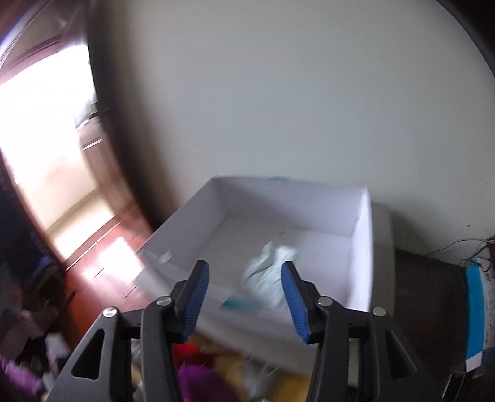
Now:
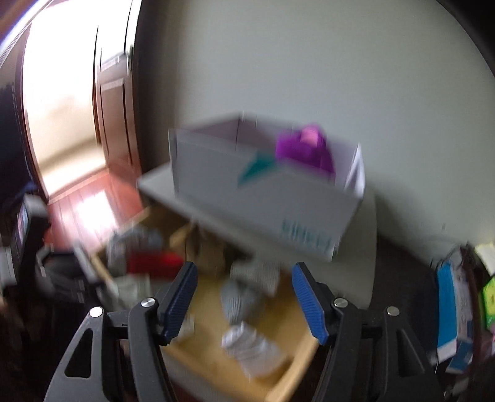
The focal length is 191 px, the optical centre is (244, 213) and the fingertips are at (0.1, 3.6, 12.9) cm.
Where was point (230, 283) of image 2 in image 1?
[248, 363]
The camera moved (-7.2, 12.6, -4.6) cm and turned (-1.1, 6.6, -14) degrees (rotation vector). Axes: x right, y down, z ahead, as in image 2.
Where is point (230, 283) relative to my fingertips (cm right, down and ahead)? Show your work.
Match in image 1: (248, 363)
Lens distortion: too large to triangulate
Depth by eye ≈ 31.7 cm
Right of the camera ≈ -2.4 cm
Down from the camera ≈ 12.3 cm
From the fingertips = (right, down, depth) - fingertips = (-2.4, 12.3, 31.7) - (0.1, 3.6, 12.9) = (-2.5, 8.7, 18.8) cm
Between the fingers? no
